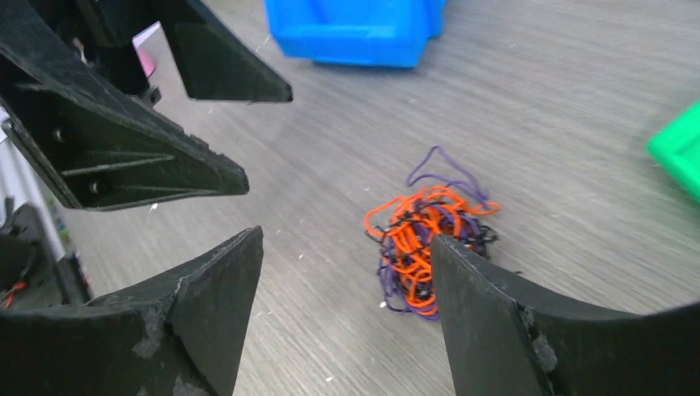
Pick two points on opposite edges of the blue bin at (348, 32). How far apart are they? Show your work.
True size ≈ 16.8 cm
Edge pixels: (271, 33), (441, 33)
Size in pixels = 441 - 271 = 170 px
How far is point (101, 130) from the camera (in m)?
0.156
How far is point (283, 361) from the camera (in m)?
0.259
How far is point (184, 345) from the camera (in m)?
0.081
